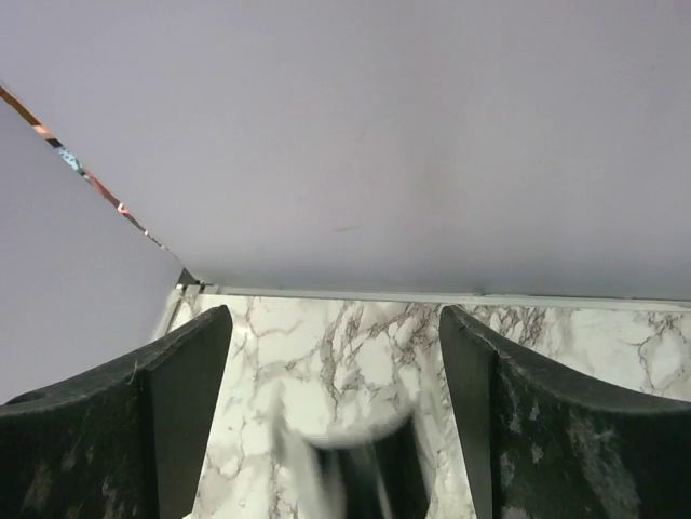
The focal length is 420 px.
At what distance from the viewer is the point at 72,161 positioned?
1.465 ft

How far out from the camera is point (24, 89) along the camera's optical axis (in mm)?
374

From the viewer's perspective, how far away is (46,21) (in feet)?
1.021

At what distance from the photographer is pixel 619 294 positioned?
1.423ft

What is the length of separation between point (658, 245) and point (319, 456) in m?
0.364

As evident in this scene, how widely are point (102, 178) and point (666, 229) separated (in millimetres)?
558

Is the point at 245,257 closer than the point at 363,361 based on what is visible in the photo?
No

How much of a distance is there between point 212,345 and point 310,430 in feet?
1.032

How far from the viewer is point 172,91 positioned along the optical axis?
1.126 ft

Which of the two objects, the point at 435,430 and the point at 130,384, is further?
the point at 435,430

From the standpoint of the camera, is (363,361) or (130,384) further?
(363,361)

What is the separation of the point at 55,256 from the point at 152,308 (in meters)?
0.145

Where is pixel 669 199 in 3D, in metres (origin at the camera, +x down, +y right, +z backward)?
(-0.050, 0.254, -0.331)

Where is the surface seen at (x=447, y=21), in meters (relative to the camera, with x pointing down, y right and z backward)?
(-0.147, 0.060, -0.255)

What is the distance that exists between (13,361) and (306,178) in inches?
12.66

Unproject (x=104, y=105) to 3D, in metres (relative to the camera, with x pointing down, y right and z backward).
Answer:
(-0.139, -0.217, -0.372)

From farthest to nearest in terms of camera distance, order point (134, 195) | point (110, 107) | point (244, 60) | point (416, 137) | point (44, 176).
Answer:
point (134, 195) → point (44, 176) → point (110, 107) → point (416, 137) → point (244, 60)

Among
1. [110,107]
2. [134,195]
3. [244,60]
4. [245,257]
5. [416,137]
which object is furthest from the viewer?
[245,257]

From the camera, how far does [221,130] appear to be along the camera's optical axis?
36.8 cm

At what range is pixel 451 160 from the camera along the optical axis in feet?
1.132

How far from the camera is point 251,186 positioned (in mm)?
424

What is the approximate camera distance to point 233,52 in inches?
11.89

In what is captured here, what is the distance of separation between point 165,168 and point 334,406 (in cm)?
29.4
